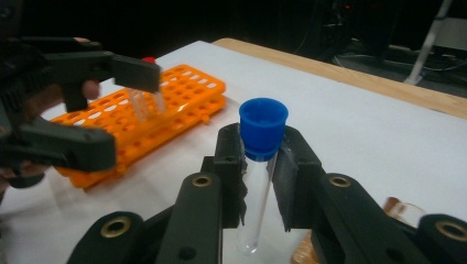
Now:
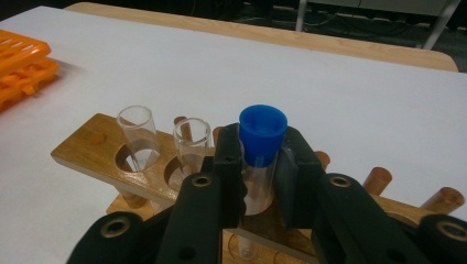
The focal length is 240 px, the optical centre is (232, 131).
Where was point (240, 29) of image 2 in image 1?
[383, 84]
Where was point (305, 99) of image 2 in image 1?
out of view
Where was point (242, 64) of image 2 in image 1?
[397, 128]
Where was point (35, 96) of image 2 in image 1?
[206, 123]
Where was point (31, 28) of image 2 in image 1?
[195, 60]
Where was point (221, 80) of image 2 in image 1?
[376, 142]
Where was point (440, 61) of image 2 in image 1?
out of view
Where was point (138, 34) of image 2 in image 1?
[284, 78]
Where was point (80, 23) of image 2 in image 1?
[232, 60]
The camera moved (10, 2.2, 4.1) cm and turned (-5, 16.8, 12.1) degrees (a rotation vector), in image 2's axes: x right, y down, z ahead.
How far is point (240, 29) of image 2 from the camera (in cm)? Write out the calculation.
In image 1: (383, 84)
Lens distortion: small
With the camera's turn undone = (383, 84) rotated by (5, -16.8, -12.1) degrees = (287, 48)
Parallax in x = 287 - 240 = 47 px
Pixels from centre = 287 - 232 = 55 px
Depth = (focal length × move right - pixels from centre × move ahead) / parallax = (240 × 10 - 55 × 4.1) / 47 = (2400 - 225.5) / 47 = 2174.5 / 47 = 46.3 cm
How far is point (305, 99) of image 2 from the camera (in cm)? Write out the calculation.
In image 1: out of view, so can't triangulate
Depth by eye ≈ 27.7 cm
